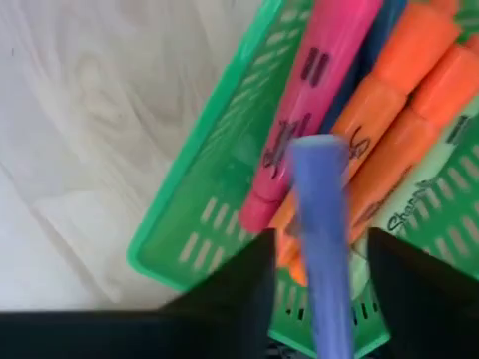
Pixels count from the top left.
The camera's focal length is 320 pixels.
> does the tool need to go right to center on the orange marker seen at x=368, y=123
yep
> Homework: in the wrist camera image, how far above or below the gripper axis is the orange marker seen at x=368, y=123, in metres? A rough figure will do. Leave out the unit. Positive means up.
+0.04
